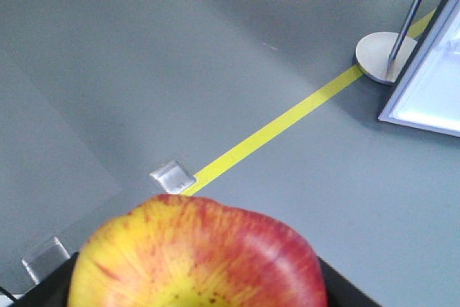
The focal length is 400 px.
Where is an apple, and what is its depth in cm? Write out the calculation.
Position in the image: (208, 269)
Edge pixels: (69, 292), (325, 292)
Size in pixels = 325 - 69 = 256 px
True size ≈ 5.9 cm
Depth = focal length * true size / size in pixels = 400 * 5.9 / 256 = 9.2 cm
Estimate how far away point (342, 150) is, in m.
1.349
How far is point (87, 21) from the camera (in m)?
1.696
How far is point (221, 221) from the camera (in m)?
0.099
